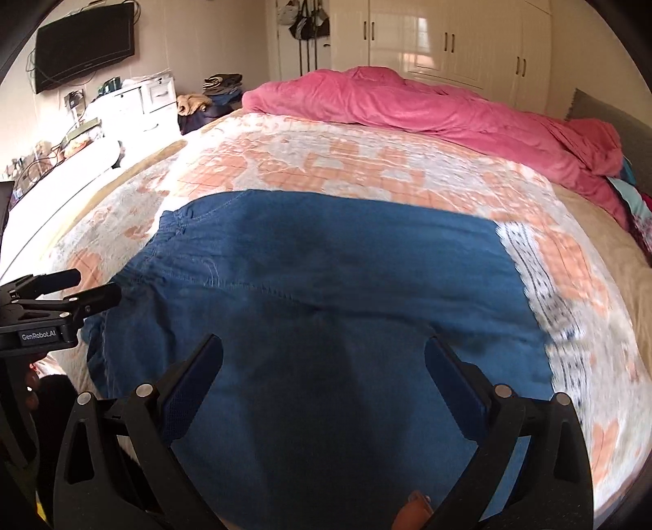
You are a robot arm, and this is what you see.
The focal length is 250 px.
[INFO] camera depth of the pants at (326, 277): 0.212 m
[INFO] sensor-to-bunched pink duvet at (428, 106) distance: 0.599 m
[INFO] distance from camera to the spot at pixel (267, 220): 0.265 m
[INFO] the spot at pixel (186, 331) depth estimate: 0.173 m
